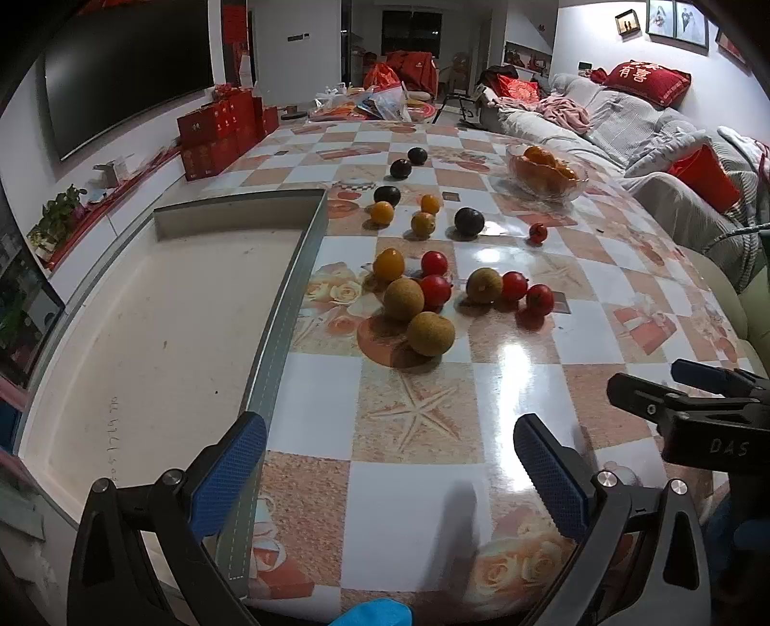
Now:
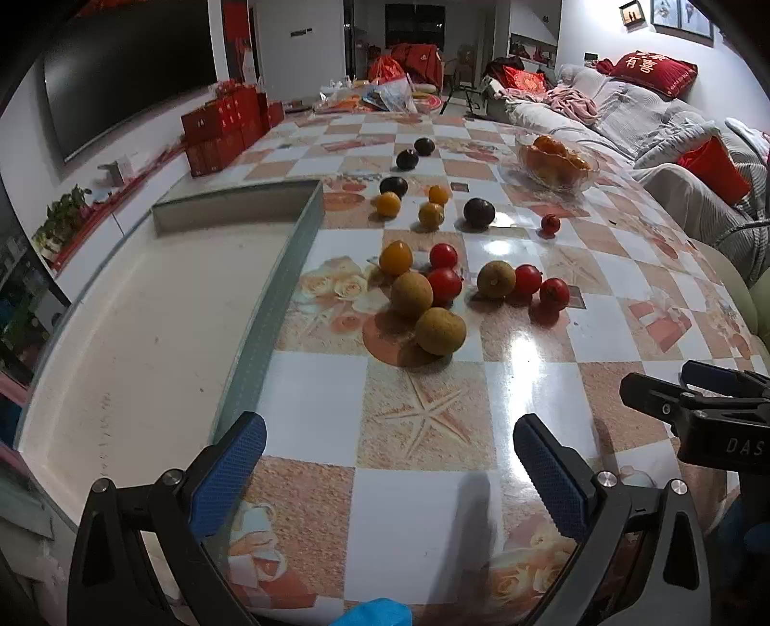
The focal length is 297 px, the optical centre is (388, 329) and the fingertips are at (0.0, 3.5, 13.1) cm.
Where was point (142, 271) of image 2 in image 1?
[145, 275]
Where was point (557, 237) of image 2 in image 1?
[544, 245]
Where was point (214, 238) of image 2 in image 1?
[215, 243]
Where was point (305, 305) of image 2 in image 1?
[302, 309]
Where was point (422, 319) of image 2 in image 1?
[414, 322]
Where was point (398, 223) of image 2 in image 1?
[391, 231]
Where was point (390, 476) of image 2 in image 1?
[383, 468]
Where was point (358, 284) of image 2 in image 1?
[353, 289]
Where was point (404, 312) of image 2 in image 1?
[397, 316]
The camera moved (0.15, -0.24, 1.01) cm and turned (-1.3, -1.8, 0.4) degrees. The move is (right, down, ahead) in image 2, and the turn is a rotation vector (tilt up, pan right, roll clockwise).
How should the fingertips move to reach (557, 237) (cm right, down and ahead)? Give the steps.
Match in image 1: (544, 245)
Lens distortion: too large to triangulate
Estimated depth ≈ 24.0 cm
Right of the camera ≈ 16.1 cm
Down from the camera ≈ -8.7 cm
Offset = (right, down, depth) - fingertips = (16.1, -8.7, 24.0) - (0.0, 3.5, 13.1) = (16.1, -12.2, 10.9) cm
If I closed now, would that point be between the fingertips? no
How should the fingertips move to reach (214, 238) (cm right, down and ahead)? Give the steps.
Match in image 1: (215, 243)
Lens distortion: too large to triangulate
Estimated depth ≈ 23.3 cm
Right of the camera ≈ -16.2 cm
Down from the camera ≈ -8.5 cm
Offset = (right, down, depth) - fingertips = (-16.2, -8.5, 23.3) - (0.0, 3.5, 13.1) = (-16.2, -12.0, 10.2) cm
If I closed now, would that point be between the fingertips? no
